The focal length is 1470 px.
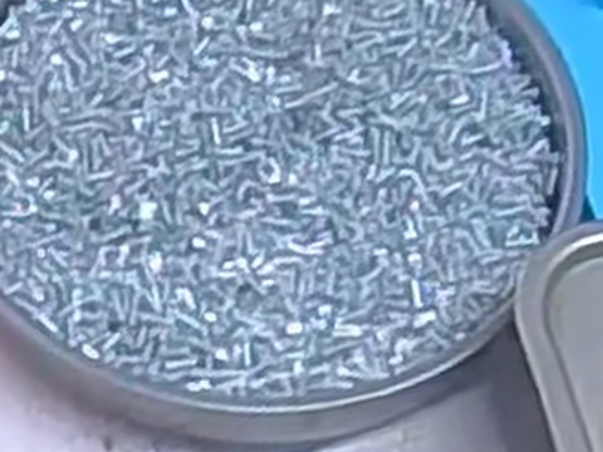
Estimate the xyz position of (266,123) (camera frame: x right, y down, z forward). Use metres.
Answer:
(-0.008, -0.023, 0.330)

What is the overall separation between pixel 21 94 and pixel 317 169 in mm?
67

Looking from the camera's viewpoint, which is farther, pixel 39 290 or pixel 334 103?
pixel 334 103

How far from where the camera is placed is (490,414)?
0.300 meters

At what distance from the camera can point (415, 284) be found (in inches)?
11.75

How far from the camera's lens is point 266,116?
330 mm

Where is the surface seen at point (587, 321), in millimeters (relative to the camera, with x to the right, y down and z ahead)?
(52, 17, 273)

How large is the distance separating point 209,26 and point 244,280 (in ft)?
0.232

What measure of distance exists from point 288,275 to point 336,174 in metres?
0.028

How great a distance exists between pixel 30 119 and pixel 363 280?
0.082 m

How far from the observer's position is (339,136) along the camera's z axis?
324 mm

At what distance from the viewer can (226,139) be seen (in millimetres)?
326

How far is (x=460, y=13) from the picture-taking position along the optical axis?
33.8 centimetres

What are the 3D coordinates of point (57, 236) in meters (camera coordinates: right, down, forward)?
(-0.051, 0.002, 0.308)

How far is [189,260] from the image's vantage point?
12.00 inches

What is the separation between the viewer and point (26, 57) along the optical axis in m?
0.326

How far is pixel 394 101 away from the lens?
0.327 metres

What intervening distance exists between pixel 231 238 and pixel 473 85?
0.215 feet

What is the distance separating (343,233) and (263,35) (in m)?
0.059
